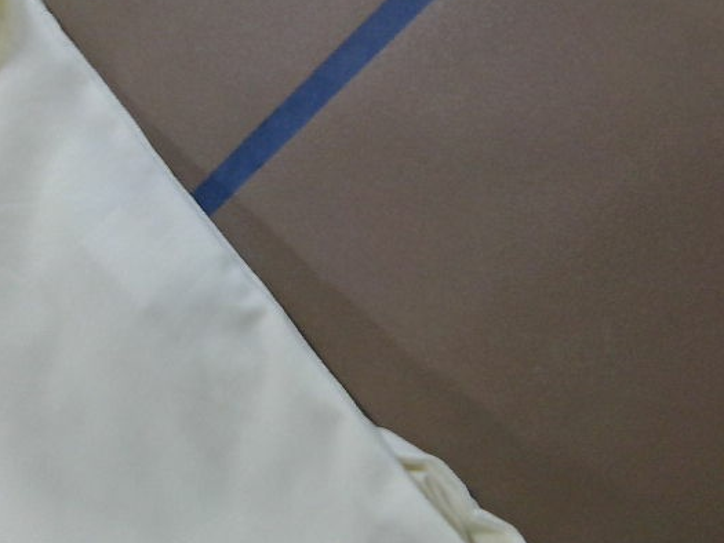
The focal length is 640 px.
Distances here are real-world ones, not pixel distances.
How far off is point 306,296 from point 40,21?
5.08 inches

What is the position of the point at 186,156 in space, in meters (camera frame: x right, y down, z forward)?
(-0.055, -0.036, 0.202)

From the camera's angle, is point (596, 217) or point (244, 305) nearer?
point (596, 217)

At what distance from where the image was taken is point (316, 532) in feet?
0.594

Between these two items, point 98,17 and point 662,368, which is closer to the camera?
point 662,368

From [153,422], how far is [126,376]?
0.054 feet

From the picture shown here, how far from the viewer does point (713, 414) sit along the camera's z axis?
0.158 meters

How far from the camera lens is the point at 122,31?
209 millimetres

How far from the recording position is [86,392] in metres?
0.201

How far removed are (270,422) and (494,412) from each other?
0.063 meters

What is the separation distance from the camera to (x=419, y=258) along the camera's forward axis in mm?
180

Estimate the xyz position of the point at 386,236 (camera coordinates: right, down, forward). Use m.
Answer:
(0.007, -0.010, 0.182)

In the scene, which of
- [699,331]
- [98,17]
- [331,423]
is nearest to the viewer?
[699,331]

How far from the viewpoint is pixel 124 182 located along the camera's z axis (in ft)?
0.656

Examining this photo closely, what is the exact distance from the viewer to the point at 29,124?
0.207 m

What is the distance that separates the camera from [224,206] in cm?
19.7

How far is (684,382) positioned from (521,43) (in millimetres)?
99

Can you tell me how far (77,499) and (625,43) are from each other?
0.207m

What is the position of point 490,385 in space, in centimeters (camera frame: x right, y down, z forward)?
(3.5, 3.1, 17.4)

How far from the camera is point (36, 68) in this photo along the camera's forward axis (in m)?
0.207

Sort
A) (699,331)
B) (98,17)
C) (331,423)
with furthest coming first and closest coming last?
(98,17), (331,423), (699,331)

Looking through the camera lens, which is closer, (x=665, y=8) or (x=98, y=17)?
(x=665, y=8)

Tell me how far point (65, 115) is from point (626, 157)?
0.171 m
